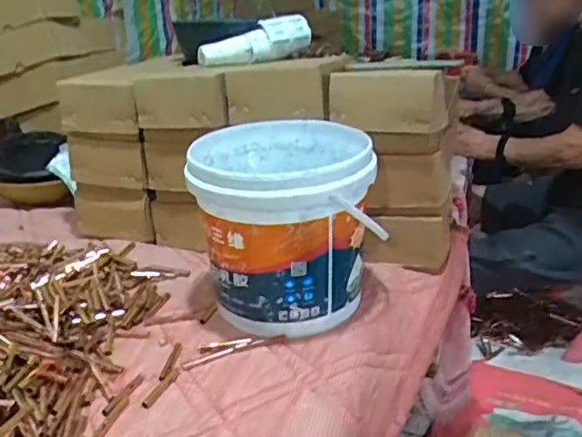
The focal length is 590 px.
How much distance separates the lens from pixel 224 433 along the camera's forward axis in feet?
1.737

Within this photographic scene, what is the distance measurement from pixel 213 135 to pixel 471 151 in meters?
0.880

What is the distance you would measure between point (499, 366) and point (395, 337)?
809mm

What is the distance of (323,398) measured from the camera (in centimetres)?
56.0

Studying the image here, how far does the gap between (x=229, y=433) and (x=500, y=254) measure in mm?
883

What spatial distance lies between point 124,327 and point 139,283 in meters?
0.098

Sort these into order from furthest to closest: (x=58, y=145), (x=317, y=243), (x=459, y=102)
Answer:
(x=459, y=102) > (x=58, y=145) > (x=317, y=243)

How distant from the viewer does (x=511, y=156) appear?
4.450 ft

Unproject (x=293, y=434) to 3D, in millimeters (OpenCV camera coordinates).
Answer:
(2, 190, 520)

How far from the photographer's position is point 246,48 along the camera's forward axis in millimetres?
852

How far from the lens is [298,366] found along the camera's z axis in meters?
0.601

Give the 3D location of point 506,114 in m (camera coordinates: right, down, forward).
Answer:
(0.574, -0.276, 1.578)

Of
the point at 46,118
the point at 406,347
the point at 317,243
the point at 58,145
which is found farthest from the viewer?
the point at 46,118

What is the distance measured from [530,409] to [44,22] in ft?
3.979

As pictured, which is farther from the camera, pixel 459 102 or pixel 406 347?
pixel 459 102

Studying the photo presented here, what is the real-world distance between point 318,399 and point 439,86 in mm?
422

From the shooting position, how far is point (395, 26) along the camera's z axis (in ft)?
6.634

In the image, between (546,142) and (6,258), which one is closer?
(6,258)

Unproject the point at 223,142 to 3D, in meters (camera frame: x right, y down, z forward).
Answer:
(-0.082, -0.091, 0.713)

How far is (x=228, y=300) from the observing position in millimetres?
662

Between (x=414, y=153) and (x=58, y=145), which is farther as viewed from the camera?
(x=58, y=145)

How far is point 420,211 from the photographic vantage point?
0.776 m

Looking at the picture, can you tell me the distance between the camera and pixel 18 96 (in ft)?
3.752
